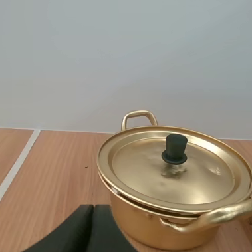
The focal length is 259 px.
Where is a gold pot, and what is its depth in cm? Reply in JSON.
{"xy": [174, 215], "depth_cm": 22.1}
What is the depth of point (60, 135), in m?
0.485
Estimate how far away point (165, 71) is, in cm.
43.9
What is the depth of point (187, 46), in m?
0.417
